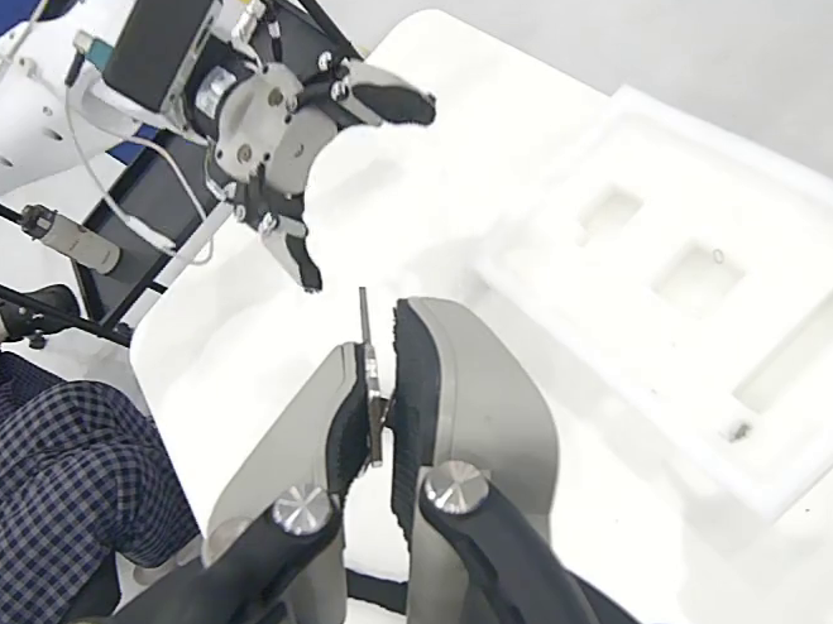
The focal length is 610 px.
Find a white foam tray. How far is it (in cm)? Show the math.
Pixel: (757, 305)
Opposite edges: (624, 397), (821, 176)
Size in the image = √((821 − 624)² + (397 − 176)²) = 296 px
True size ≈ 20.6 cm
Depth = focal length × true size ÷ size in the image = 610 × 20.6 ÷ 296 = 42.5 cm
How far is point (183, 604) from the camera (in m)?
0.07
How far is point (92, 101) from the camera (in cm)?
41.6
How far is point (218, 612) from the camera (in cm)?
7.3
